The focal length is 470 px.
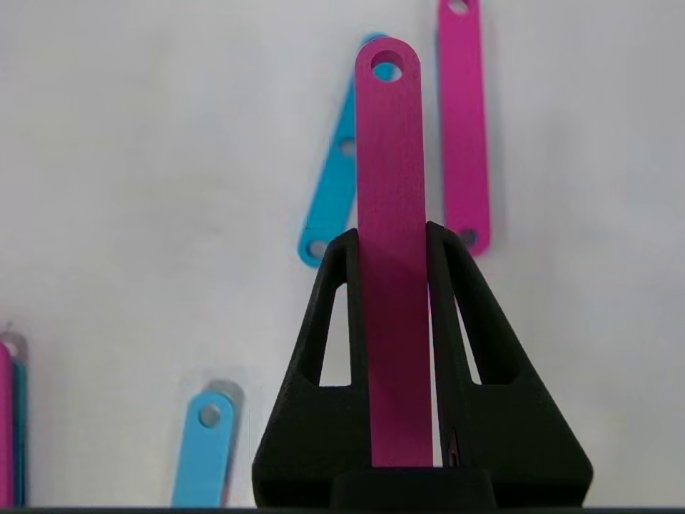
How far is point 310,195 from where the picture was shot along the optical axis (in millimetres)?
219

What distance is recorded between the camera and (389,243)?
0.13m

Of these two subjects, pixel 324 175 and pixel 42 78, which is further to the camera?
pixel 42 78

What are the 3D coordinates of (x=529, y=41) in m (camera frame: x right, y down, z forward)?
(0.092, -0.106, 0.225)

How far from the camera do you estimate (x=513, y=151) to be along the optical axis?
217 millimetres

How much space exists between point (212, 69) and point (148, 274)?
0.10m

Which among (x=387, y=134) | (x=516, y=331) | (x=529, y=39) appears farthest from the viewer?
(x=529, y=39)

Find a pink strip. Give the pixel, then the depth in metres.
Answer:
(392,215), 0.129 metres

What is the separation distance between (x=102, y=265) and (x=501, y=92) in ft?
0.68

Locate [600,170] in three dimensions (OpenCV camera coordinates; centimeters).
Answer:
(12.0, -4.0, 21.3)

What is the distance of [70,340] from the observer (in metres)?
0.21

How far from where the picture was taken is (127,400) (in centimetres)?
20.9

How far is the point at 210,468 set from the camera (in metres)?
0.19

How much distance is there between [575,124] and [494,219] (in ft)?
0.20

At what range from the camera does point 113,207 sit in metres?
0.22

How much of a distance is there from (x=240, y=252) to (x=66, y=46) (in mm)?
142

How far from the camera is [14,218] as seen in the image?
0.23 m

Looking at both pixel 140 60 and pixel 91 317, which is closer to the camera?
pixel 91 317
